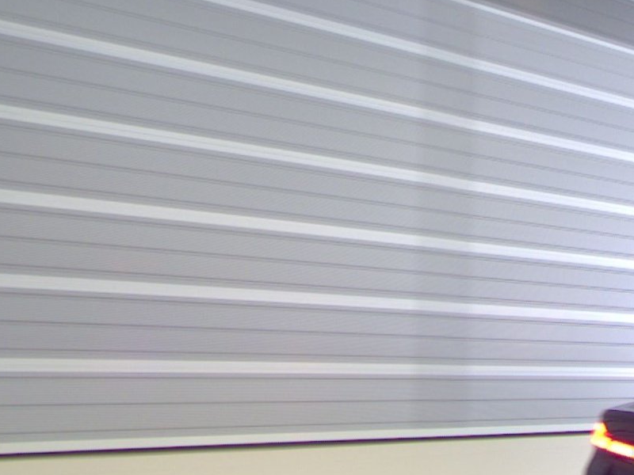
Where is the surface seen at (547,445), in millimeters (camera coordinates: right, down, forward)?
(1123, 969, 3666)

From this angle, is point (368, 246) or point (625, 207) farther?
point (625, 207)

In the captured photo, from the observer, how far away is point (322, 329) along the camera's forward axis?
19.4 feet

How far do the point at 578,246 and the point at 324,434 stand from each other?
3.05 meters

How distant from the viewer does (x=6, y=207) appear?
5.02m

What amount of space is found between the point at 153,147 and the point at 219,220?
2.12ft

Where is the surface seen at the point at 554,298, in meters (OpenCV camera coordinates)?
(2.18, 0.53, 7.04)

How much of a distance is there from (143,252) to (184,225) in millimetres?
332

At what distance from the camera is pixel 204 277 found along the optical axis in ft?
18.2

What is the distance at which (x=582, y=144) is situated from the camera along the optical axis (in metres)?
7.28

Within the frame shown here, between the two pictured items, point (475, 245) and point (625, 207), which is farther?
point (625, 207)

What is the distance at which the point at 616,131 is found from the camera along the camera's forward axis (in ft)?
24.7

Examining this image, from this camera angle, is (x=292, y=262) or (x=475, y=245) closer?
(x=292, y=262)

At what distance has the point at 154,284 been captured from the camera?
538cm

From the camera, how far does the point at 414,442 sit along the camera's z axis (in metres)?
6.21

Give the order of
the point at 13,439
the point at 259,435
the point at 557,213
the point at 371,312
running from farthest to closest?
the point at 557,213, the point at 371,312, the point at 259,435, the point at 13,439

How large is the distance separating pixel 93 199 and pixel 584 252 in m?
4.44

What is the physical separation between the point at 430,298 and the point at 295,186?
1.47 metres

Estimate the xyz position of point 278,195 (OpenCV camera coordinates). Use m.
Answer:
(-0.28, -0.29, 5.89)

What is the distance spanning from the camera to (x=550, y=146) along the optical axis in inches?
278

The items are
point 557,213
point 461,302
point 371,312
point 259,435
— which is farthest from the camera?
point 557,213

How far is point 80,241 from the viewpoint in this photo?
5.17m

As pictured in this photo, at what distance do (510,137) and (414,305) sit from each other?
1765 millimetres
